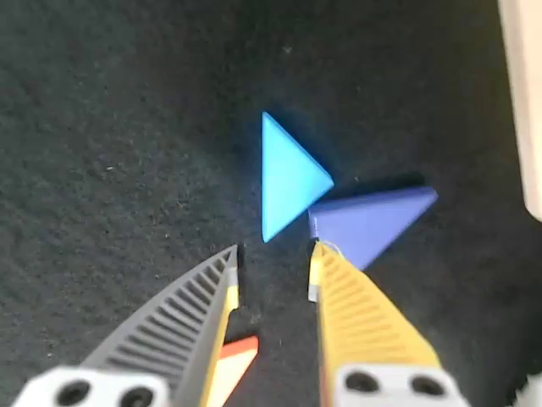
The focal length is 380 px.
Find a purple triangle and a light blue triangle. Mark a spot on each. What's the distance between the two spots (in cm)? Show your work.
Purple triangle: pixel (373, 222), depth ≈ 14.4 cm
Light blue triangle: pixel (288, 178), depth ≈ 13.4 cm
Offset across the image ≈ 3.6 cm
Depth offset = 14.4 − 13.4 = 1.0 cm
Total distance = √(offset across the image² + depth offset²) = √(3.6² + 1.0²) = 3.7 cm
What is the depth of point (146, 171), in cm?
13.6
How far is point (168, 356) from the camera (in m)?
0.08
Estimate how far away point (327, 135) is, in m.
0.14
